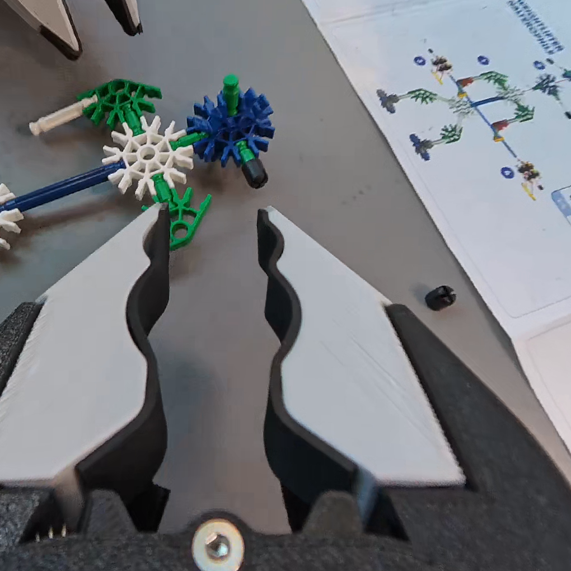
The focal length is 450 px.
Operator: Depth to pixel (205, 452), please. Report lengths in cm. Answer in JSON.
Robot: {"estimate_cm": 16.5}
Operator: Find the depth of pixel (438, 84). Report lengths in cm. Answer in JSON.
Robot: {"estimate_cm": 25.4}
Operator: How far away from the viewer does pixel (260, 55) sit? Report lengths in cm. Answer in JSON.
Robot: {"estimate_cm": 23.4}
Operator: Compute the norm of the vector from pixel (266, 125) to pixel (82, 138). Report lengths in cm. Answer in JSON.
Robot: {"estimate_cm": 8.6}
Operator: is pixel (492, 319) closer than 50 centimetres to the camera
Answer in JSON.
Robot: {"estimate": true}
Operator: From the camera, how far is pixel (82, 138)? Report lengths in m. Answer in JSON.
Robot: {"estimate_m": 0.194}
